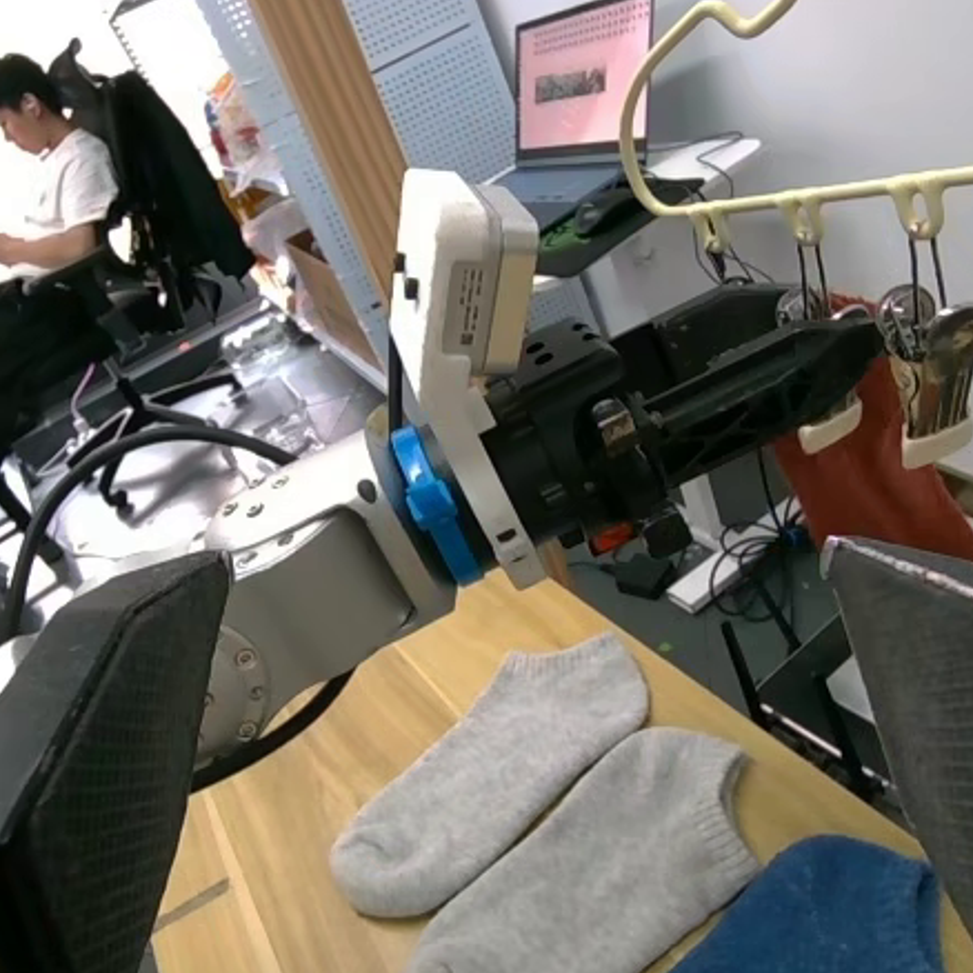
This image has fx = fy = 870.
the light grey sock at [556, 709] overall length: 0.184 meters
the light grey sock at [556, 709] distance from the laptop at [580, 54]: 1.205 meters
